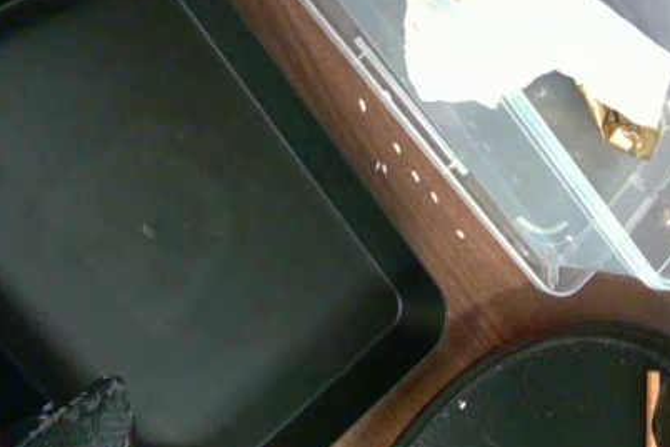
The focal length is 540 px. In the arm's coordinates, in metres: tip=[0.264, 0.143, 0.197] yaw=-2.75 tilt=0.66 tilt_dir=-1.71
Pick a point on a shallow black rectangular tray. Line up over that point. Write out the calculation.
Shallow black rectangular tray: at (127, 227)
Where the gripper would land: (253, 311)
Error right in the image ≈ -0.064 m
Error up in the image ≈ 0.042 m
Image right, in the arm's axes = (cos(yaw), sin(yaw)) = (cos(-2.75), sin(-2.75)) = (-0.924, -0.382)
Image up, in the arm's axes = (-sin(yaw), cos(yaw)) = (0.382, -0.924)
Move = error right × image right + error up × image up = -0.064 × (-0.924, -0.382) + 0.042 × (0.382, -0.924) = (0.075, -0.014) m
New position = tip + move = (0.264, 0.143) + (0.075, -0.014) = (0.339, 0.129) m
Distance to move = √(0.075² + (-0.014)²) = 0.076 m
Lined up to begin with (within 0.02 m)? 0.076 ≥ 0.02, so no
